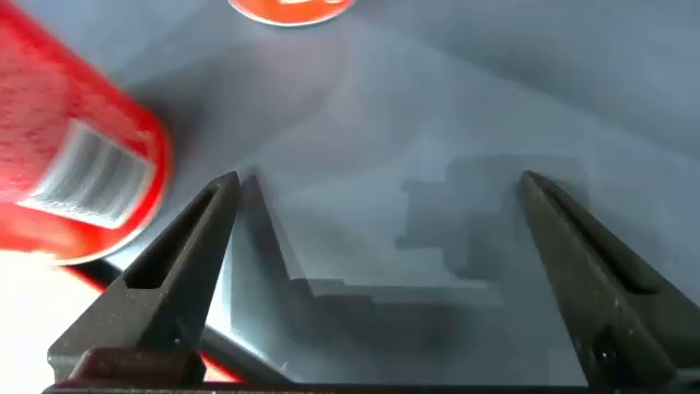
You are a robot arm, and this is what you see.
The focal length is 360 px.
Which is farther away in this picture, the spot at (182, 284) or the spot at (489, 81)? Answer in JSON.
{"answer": "spot at (489, 81)"}
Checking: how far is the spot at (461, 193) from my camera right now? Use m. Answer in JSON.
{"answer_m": 0.131}
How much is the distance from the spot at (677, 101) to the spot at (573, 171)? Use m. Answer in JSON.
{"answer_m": 0.054}
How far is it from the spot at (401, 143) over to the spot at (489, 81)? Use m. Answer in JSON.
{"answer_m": 0.045}
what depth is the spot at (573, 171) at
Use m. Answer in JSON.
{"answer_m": 0.133}
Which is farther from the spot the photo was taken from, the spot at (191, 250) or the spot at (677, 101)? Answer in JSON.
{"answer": "spot at (677, 101)"}
